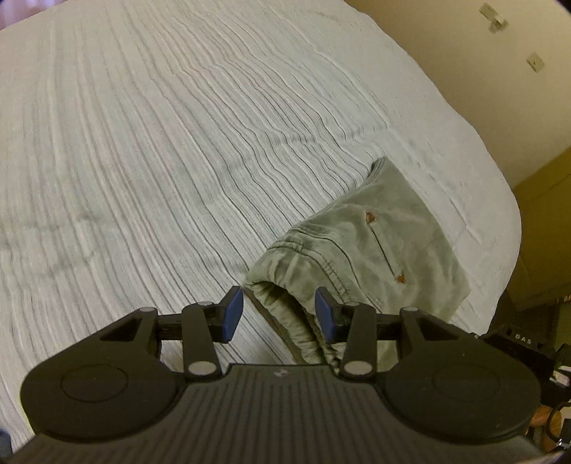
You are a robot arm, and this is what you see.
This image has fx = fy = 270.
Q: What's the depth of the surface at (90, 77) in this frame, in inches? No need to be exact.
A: around 13 inches
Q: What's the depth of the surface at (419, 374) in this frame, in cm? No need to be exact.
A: around 5 centimetres
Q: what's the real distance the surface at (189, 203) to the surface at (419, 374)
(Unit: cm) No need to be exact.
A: around 30 centimetres
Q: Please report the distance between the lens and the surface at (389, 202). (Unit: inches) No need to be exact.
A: around 13 inches
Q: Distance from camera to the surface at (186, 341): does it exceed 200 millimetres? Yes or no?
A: no
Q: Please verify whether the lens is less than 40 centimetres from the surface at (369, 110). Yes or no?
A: no
